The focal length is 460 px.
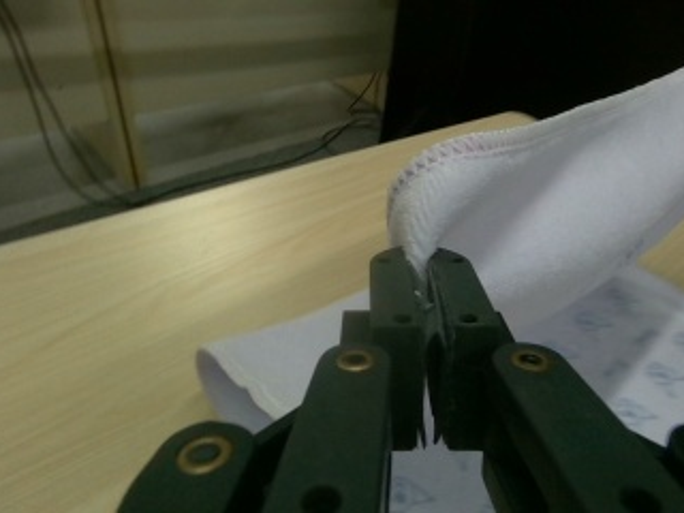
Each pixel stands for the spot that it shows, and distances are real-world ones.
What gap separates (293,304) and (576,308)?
0.230m

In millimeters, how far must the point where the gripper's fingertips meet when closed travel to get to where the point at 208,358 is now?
201

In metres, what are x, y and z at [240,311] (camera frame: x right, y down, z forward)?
(-0.072, 0.039, 0.334)

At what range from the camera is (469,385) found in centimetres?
7.6

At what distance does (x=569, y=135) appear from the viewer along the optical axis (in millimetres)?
161

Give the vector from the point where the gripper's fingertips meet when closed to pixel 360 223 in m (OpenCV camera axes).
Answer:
(0.000, -0.037, 0.314)

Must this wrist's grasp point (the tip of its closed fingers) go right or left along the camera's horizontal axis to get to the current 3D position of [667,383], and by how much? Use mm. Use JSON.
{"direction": "right", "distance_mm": 215}

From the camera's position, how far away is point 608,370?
1.053 feet

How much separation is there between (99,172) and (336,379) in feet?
5.455

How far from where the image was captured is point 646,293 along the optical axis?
39.3 centimetres

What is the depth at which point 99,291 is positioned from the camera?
13.13 inches

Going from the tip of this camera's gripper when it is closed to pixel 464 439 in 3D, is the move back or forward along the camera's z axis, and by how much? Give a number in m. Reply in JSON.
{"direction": "back", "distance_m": 0.033}

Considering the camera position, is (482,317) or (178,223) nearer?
(482,317)

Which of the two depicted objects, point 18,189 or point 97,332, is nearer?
point 97,332

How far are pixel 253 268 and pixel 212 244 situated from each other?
43 millimetres

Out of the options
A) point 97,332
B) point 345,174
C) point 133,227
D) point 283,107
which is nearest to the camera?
point 97,332

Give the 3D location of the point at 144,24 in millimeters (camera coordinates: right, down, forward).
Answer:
(-521, -613, 1246)

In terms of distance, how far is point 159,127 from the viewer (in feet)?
5.838

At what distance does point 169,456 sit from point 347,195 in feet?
1.343

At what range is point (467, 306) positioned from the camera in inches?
3.16

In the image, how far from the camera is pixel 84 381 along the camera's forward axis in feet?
0.922

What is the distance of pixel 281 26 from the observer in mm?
1539

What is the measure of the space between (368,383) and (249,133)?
187.6cm

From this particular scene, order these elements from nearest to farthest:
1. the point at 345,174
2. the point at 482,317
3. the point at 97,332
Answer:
the point at 482,317, the point at 97,332, the point at 345,174

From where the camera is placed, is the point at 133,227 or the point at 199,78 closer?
the point at 133,227

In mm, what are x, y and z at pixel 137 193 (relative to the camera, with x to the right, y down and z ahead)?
(-636, -197, 1482)

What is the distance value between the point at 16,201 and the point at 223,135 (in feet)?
2.335
